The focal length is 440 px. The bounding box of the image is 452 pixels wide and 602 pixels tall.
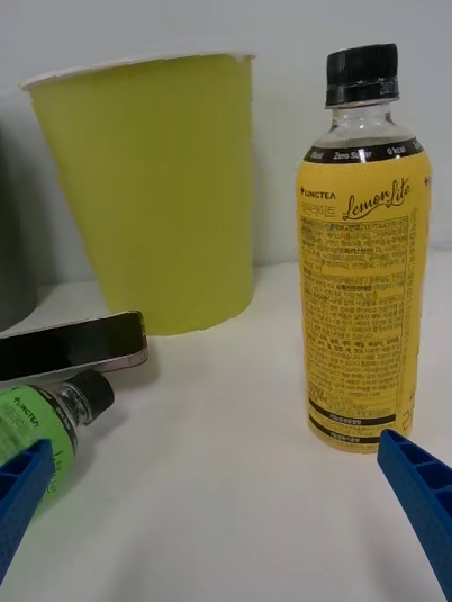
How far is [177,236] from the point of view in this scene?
381mm

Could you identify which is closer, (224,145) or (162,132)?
(162,132)

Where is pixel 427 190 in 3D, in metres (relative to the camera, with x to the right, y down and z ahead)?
(0.091, -0.049, 0.201)

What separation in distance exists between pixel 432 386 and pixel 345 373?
11.0 centimetres

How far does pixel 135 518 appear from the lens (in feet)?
0.76

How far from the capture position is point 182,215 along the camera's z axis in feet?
1.23

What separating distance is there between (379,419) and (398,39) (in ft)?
1.33

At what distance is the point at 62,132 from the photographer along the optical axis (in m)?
0.35

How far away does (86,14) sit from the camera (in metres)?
0.47

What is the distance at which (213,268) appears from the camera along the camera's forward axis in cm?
40.6

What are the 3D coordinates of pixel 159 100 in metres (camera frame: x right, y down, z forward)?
(-0.049, -0.145, 0.324)

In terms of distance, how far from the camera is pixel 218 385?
336 mm

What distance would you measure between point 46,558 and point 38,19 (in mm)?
514

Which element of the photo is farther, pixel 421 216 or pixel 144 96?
pixel 144 96

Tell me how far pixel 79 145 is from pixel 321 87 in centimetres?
27.7

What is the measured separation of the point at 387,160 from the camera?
0.626 ft

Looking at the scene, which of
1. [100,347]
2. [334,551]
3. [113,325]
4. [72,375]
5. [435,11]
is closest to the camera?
[334,551]

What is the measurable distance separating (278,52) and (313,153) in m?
0.32

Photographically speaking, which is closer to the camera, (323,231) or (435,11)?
(323,231)

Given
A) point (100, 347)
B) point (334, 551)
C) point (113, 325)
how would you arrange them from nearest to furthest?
1. point (334, 551)
2. point (100, 347)
3. point (113, 325)

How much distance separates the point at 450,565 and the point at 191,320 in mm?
336

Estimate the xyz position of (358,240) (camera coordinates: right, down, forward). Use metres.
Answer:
(0.060, -0.027, 0.202)

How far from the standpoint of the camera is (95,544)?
0.716ft
